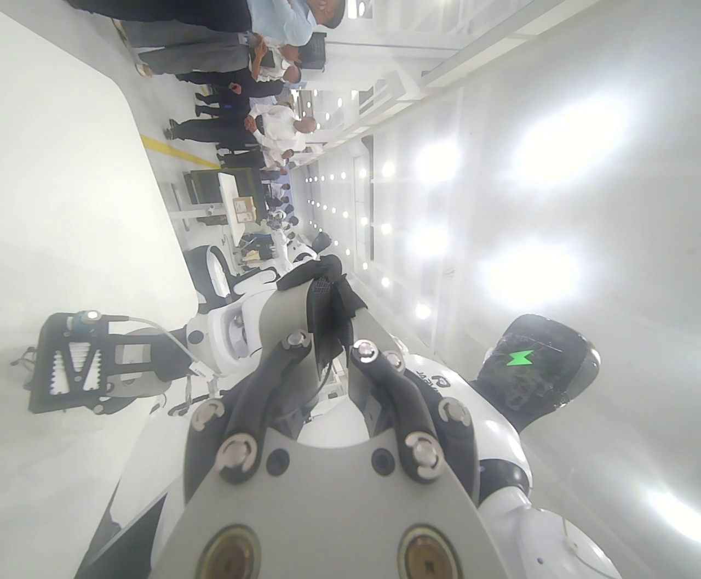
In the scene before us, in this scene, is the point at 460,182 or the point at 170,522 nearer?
the point at 170,522

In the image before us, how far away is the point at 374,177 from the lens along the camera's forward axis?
20.135 ft

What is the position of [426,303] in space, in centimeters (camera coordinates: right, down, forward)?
(193.1, 34.1, 527.9)

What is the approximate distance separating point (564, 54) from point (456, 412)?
16.094 feet

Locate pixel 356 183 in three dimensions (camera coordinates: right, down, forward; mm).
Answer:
(530, -2815, 6595)

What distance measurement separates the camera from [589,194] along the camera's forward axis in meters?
2.931

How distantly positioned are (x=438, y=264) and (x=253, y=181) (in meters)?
3.679

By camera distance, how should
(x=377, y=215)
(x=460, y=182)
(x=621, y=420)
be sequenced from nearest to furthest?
(x=621, y=420) → (x=460, y=182) → (x=377, y=215)

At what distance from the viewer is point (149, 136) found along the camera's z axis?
2256 millimetres

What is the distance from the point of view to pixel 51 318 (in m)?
0.180

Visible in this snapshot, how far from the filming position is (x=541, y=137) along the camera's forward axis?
324.0 centimetres

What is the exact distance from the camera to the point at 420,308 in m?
5.419

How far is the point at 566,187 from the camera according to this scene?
122.19 inches

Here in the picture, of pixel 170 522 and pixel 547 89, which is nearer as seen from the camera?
pixel 170 522

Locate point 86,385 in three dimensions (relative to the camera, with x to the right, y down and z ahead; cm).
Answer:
(-18.3, 7.1, 17.9)

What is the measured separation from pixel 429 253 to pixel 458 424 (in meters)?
5.320

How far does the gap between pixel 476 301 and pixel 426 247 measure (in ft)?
4.709

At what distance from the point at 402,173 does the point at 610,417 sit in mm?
5108

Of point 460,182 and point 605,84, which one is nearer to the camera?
point 605,84

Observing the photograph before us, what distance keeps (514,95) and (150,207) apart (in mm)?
4792

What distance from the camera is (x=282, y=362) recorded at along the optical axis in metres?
0.088

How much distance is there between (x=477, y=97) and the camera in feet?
12.590

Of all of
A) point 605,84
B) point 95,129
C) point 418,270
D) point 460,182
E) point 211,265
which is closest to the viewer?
point 95,129
